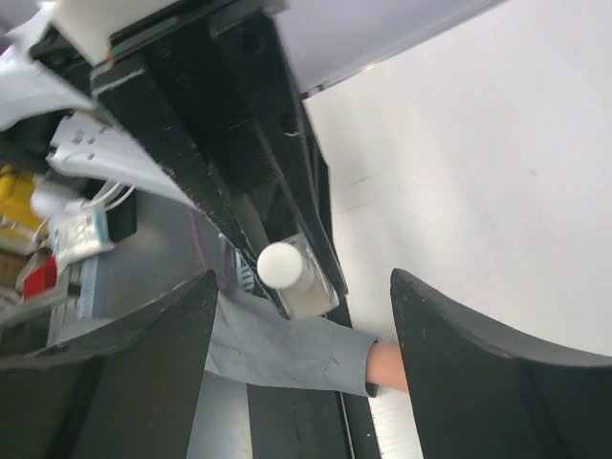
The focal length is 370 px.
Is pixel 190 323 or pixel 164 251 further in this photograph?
pixel 164 251

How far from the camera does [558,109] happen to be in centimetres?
47.4

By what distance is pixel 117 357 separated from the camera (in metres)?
0.070

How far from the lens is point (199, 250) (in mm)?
639

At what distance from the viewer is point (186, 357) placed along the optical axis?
0.110m

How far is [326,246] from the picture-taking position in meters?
0.163

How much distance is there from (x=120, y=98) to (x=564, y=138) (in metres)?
0.511

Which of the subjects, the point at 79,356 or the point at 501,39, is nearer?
the point at 79,356

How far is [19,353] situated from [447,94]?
94.4cm

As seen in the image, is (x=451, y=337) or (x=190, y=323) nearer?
(x=451, y=337)

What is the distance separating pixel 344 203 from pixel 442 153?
15.4 cm

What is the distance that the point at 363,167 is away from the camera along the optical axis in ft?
1.868

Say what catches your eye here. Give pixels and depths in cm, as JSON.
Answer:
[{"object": "grey sleeve", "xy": [287, 349], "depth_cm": 46.0}, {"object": "cap", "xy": [280, 263], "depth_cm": 12.6}]

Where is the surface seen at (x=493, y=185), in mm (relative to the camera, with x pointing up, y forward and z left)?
(63, 475, -239)

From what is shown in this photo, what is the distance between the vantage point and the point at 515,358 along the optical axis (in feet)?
0.213

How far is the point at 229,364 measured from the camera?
50.4cm

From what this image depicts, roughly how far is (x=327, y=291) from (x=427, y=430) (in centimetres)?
6.6

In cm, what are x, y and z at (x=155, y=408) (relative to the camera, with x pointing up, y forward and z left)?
(-4.1, 8.7, 3.6)
